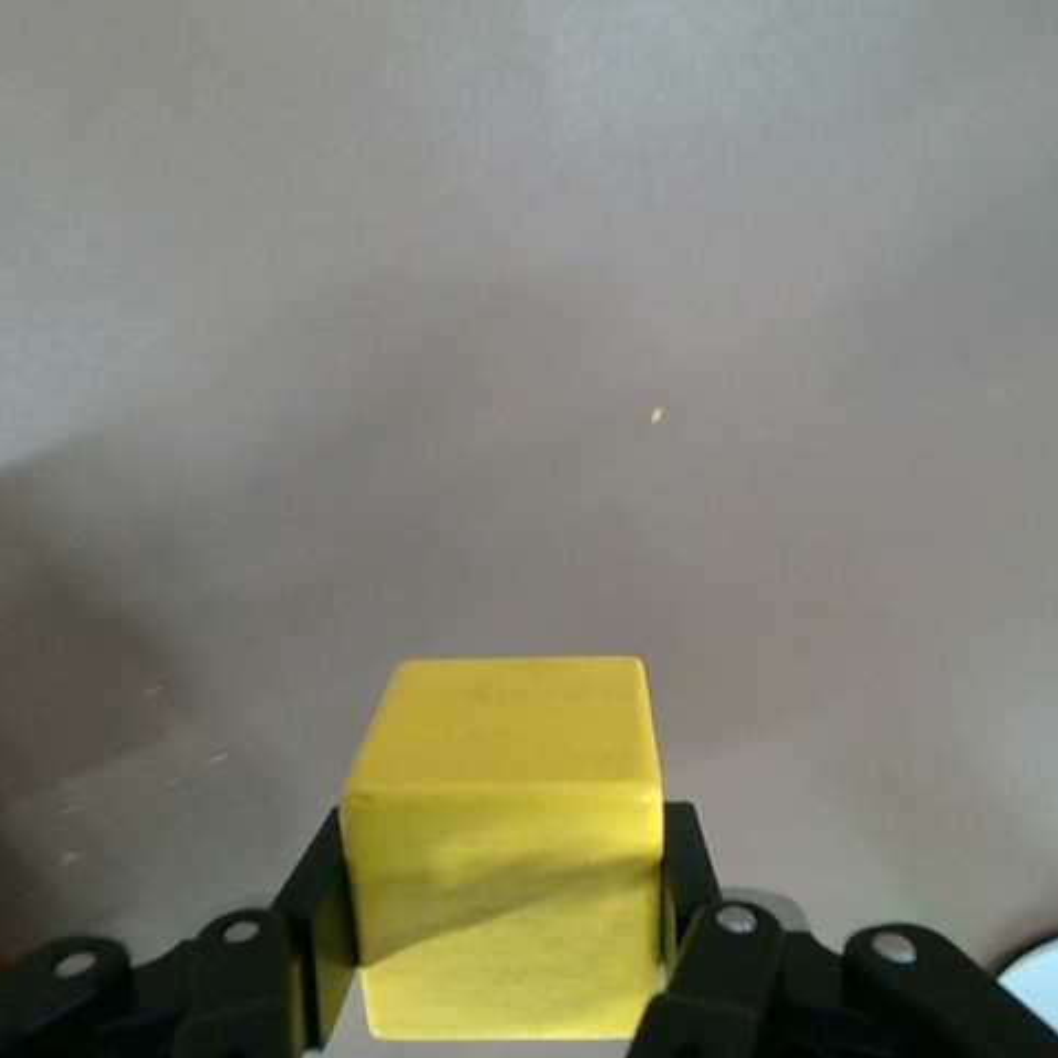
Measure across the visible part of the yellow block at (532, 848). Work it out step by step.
True size ≈ 5.0 cm
Endpoints: (345, 850), (661, 847)
Size in pixels = √((661 − 345)² + (850 − 847)²) = 316 px
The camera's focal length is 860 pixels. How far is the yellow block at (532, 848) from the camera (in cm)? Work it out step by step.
Distance from the camera = focal length × true size ÷ size in pixels = 860 × 5.0 ÷ 316 = 13.6 cm
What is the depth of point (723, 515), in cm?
44.4
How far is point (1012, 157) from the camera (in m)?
0.383
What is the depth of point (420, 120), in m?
0.366
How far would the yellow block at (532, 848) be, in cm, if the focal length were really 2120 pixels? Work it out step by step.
Distance from the camera = focal length × true size ÷ size in pixels = 2120 × 5.0 ÷ 316 = 33.5 cm
